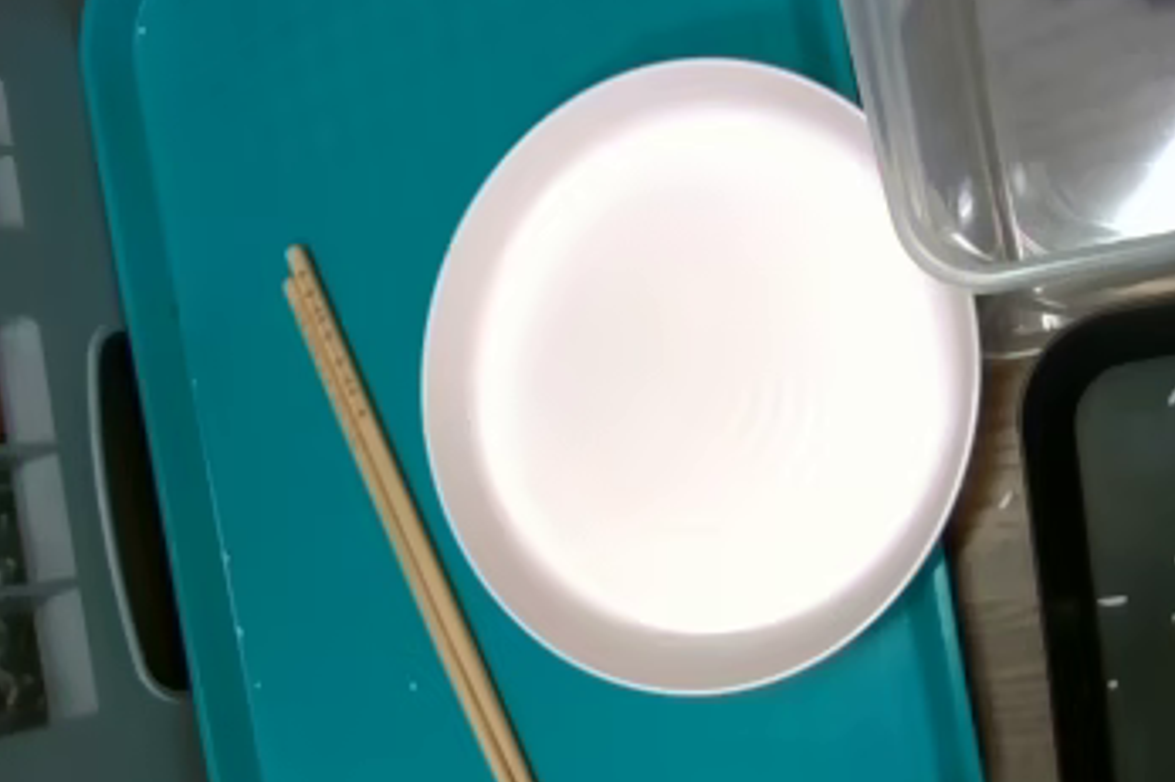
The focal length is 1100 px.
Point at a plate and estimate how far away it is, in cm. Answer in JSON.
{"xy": [706, 363], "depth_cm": 34.7}
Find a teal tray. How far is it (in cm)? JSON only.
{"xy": [323, 79], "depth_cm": 41.0}
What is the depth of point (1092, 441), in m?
0.298
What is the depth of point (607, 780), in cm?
37.7
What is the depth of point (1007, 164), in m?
0.300
